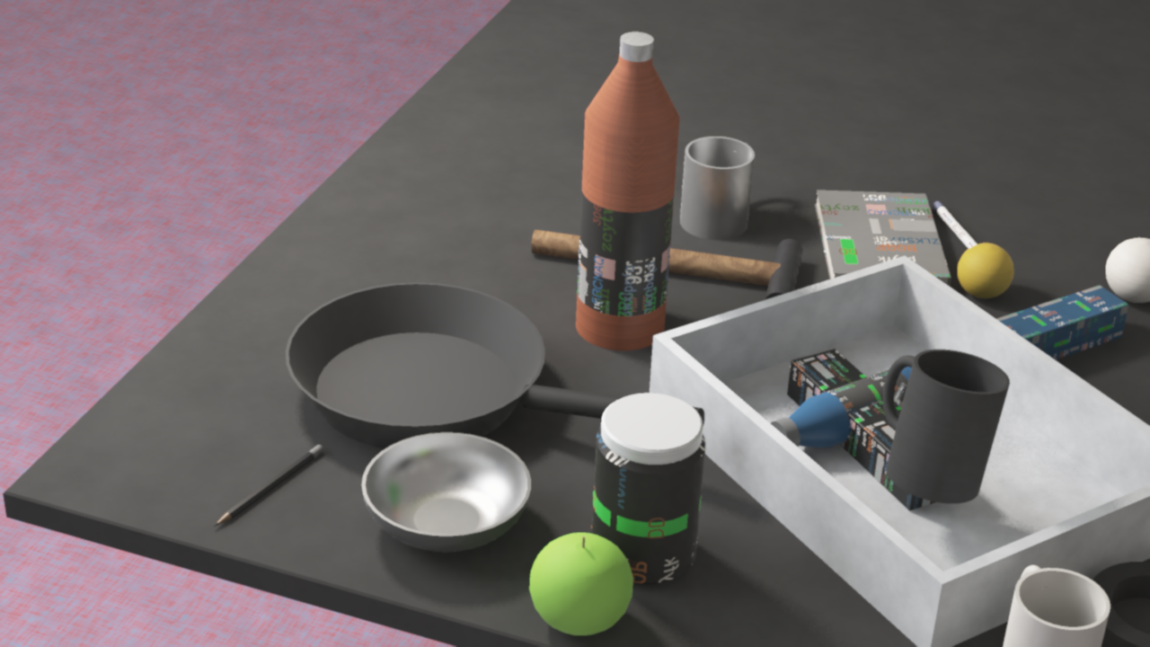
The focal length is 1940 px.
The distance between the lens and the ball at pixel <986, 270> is 2.0m.
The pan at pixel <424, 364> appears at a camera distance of 1.9m.
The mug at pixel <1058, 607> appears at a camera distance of 1.5m.
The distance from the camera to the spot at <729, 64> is 2.5m.
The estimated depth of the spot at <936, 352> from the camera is 1.6m.
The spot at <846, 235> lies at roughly 2.1m from the camera.
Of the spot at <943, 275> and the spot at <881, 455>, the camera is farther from the spot at <943, 275>.
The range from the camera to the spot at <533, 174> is 2.2m.
